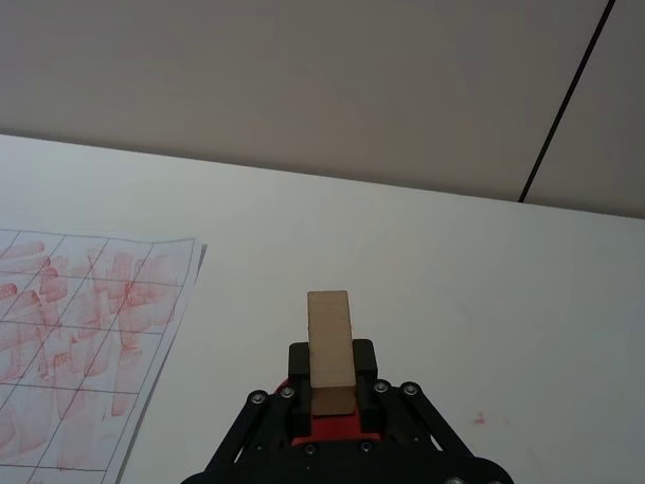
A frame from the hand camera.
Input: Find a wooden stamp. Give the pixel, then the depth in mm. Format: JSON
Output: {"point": [330, 347], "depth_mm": 163}
